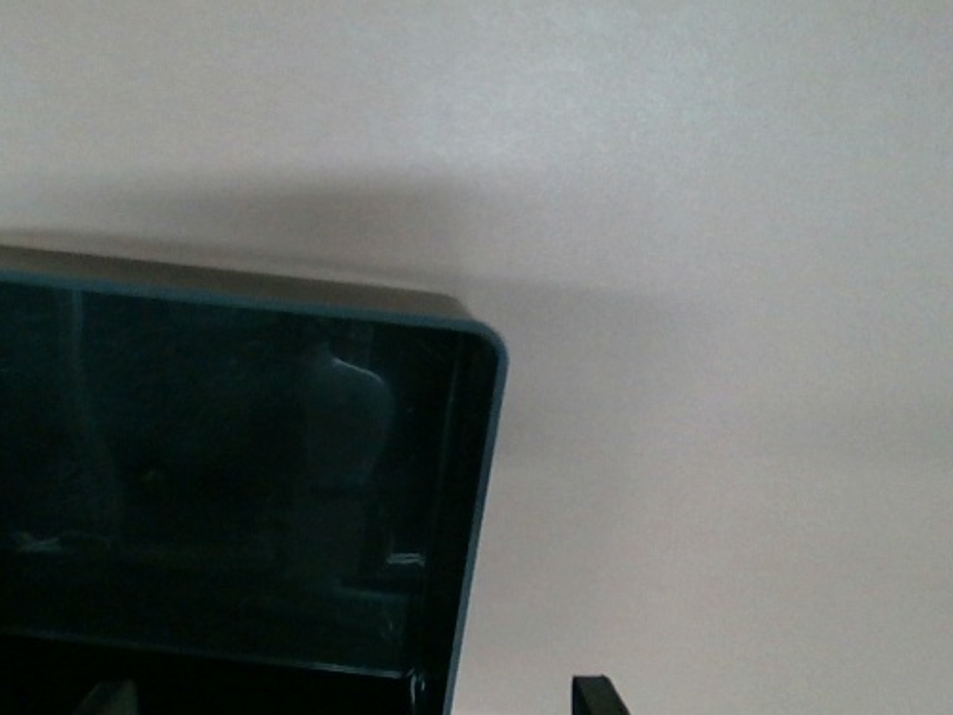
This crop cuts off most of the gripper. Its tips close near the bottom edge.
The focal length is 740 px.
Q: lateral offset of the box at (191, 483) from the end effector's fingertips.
left 10.3 cm
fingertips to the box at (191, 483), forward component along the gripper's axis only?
24.1 cm
